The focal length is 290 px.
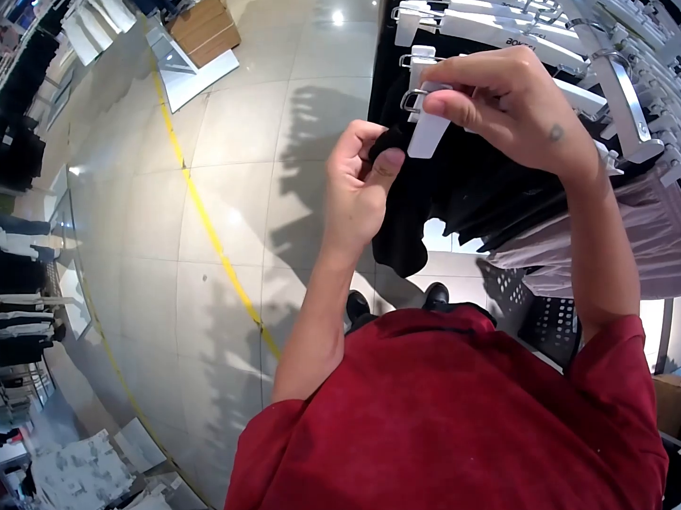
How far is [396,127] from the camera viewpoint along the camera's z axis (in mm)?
191

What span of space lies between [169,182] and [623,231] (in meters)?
2.110

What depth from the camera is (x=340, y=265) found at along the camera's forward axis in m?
0.274

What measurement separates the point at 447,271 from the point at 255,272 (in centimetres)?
103.4

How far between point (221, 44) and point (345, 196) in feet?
7.447

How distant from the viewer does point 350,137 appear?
0.219 metres

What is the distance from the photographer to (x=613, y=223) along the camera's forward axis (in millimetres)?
153

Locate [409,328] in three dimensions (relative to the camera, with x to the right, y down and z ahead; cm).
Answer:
(11.5, 12.5, 47.2)

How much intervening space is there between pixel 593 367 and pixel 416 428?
197mm

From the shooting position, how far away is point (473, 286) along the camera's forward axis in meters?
1.400

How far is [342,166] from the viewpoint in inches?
8.95

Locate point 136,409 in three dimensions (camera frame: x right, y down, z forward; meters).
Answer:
(-1.609, 1.186, 1.580)

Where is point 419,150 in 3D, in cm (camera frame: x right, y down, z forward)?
(5.8, -7.8, 20.1)

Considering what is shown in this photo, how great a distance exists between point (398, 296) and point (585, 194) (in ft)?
4.312

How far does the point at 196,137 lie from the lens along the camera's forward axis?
166.1 centimetres

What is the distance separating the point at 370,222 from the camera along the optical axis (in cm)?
24.2

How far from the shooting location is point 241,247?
1569 millimetres

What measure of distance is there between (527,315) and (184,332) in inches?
79.90
